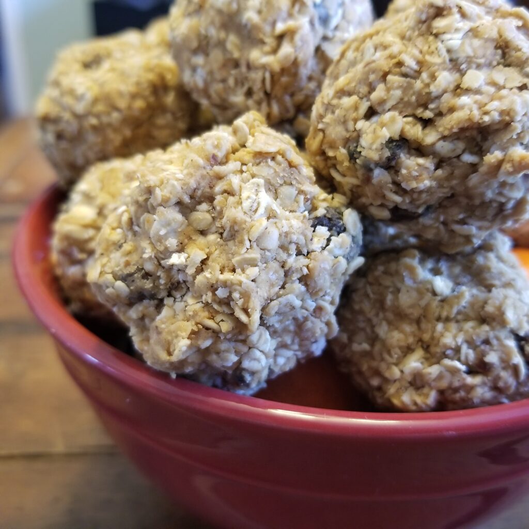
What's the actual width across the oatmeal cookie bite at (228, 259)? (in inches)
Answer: 1.8 inches
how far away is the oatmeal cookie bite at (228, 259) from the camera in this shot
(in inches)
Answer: 5.6 inches
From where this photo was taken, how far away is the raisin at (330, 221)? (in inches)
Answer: 6.0 inches
